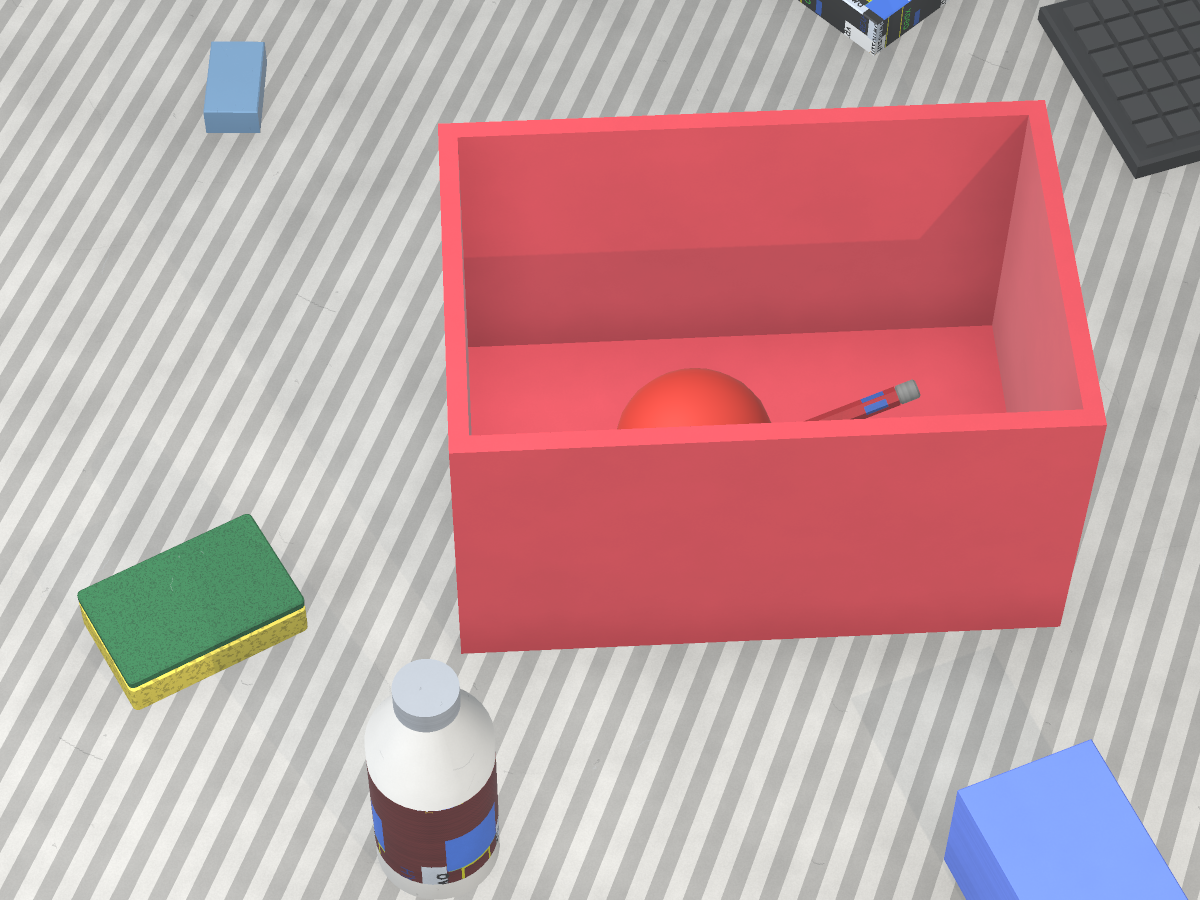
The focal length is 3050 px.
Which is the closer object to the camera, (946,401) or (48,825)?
(48,825)

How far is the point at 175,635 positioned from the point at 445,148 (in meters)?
0.272

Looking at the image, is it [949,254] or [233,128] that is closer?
[949,254]

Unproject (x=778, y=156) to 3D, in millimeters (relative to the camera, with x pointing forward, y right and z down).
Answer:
(1517, 89, -146)

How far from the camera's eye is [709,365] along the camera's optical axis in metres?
1.621

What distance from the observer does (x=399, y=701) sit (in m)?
1.335

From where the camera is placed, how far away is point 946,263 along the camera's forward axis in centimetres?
159.3

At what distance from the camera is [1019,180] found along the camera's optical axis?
1.536m

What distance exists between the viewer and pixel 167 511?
156.8 cm

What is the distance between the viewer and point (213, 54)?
173.1cm

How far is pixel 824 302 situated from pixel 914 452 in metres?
0.229

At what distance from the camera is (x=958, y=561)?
1476 millimetres

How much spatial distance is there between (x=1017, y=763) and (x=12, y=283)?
1.971ft

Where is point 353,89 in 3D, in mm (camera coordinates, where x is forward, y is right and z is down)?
(1740, -141, -206)

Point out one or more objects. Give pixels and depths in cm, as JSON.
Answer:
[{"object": "bottle", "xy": [433, 783], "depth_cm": 135.5}]

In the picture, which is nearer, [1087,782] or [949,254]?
[1087,782]

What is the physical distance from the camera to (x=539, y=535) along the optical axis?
4.716 ft

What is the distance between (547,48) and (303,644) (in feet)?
1.387
